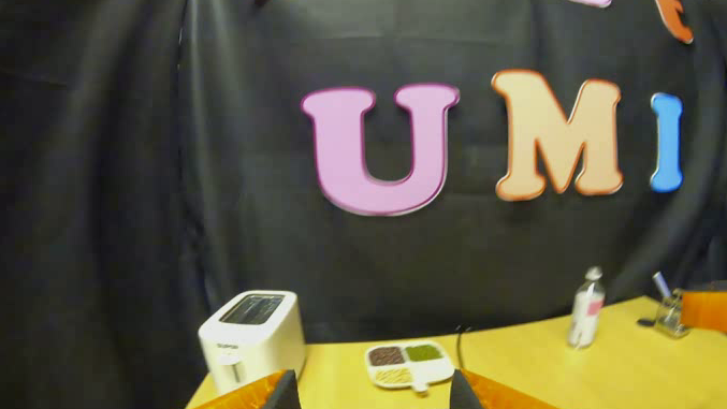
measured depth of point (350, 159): 27 in.
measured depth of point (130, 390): 18 in.
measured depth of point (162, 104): 25 in.
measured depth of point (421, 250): 28 in.
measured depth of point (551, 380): 18 in.
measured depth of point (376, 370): 21 in.
